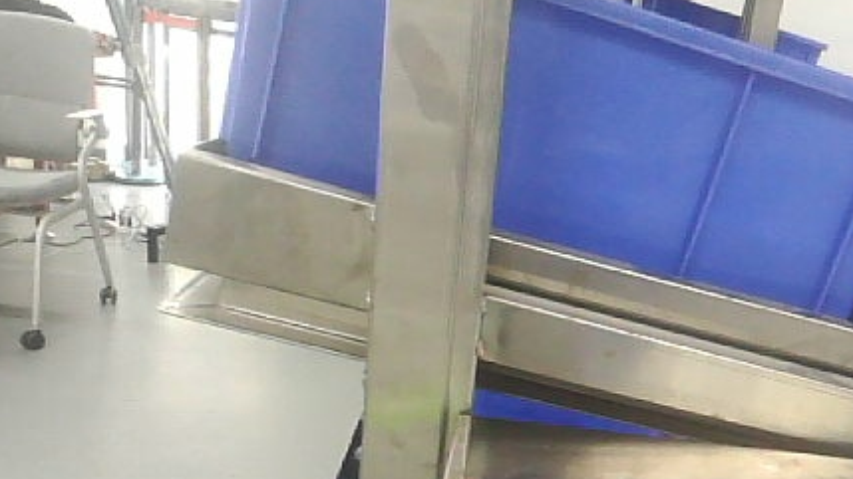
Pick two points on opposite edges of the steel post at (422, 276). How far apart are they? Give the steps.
Real size ≈ 6.1 cm
Edge pixels: (373, 273), (484, 281)
Size in the image = sqrt((484 - 373)^2 + (281 - 273)^2) = 111 px
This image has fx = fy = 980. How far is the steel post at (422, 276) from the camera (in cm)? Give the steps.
Distance from the camera = focal length * real size / size in the image = 980 * 6.1 / 111 = 53.9 cm
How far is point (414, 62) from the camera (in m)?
0.510
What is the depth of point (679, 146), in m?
0.637
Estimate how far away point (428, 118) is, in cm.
51.8
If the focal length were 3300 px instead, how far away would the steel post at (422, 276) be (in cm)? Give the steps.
Distance from the camera = focal length * real size / size in the image = 3300 * 6.1 / 111 = 181.4 cm
